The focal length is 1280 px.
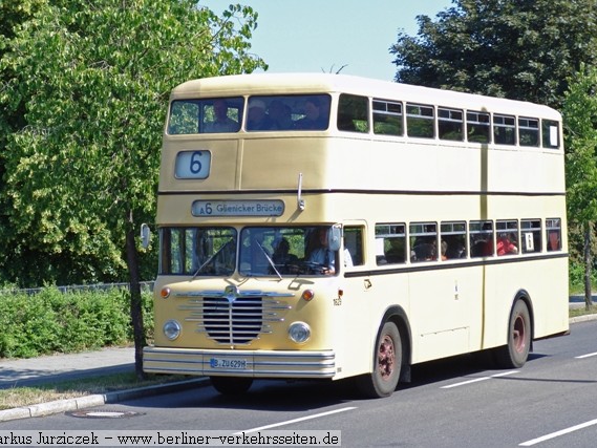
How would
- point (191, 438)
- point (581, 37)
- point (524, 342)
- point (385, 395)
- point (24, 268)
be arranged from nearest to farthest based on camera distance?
point (191, 438), point (385, 395), point (524, 342), point (24, 268), point (581, 37)

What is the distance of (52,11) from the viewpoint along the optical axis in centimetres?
1932

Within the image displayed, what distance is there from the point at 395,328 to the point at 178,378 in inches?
148

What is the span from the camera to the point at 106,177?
1860cm

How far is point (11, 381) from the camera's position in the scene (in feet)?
64.2

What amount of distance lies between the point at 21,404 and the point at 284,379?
331 cm

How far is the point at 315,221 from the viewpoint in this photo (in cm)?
1611

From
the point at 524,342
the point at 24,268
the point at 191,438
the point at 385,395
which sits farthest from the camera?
the point at 24,268

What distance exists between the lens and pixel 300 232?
53.5ft

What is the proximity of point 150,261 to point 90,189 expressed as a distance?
1640 cm

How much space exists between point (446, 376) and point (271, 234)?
5.20 meters

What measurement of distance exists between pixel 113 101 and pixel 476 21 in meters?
33.6

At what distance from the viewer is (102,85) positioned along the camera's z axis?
1838cm

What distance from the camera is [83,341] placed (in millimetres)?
25200

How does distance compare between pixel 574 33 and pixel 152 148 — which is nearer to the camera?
pixel 152 148

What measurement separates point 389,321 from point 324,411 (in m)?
2.21

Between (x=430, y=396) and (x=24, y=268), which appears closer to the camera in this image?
(x=430, y=396)

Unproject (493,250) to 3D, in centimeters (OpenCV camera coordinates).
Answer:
(317, 43, 2073)

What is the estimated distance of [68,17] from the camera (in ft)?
61.8

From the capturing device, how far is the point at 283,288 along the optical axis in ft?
52.6

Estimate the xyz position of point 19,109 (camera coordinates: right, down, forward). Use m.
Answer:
(-7.05, -2.89, 32.30)

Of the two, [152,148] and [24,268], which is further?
[24,268]

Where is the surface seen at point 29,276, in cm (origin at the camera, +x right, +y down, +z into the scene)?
(-707, 138, 3368)
